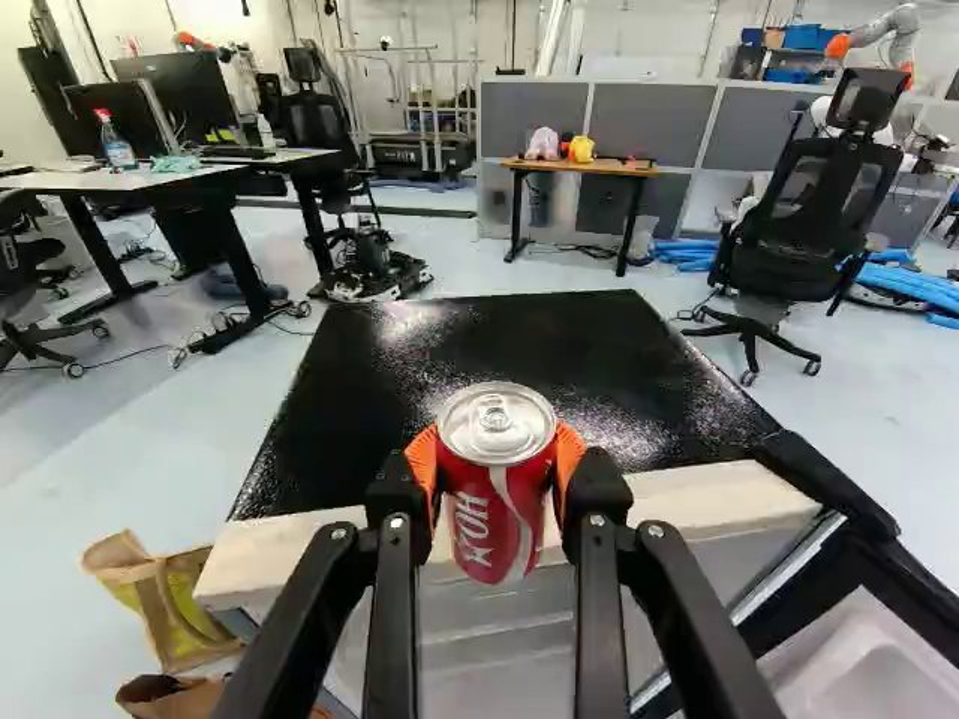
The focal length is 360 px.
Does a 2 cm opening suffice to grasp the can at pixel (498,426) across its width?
No.

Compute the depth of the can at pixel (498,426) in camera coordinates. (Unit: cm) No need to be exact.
I'd say 16 cm.

